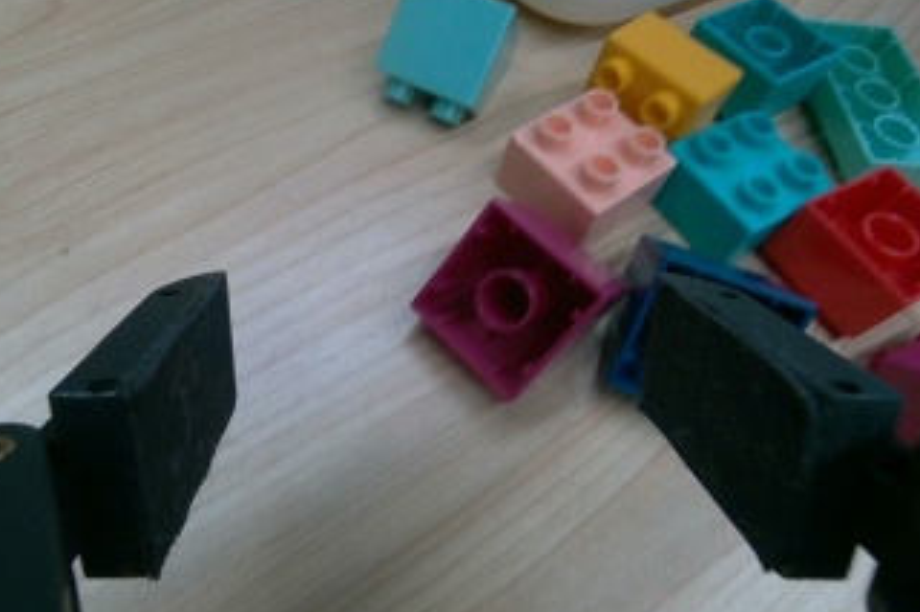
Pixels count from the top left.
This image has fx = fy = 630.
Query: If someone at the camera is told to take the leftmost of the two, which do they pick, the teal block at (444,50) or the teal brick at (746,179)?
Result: The teal block
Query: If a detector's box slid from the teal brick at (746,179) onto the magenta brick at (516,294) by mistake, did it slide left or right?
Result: Left
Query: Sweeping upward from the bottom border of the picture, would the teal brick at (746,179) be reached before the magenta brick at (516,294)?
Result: No
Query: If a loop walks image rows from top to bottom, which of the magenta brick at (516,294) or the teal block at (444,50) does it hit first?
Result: The teal block
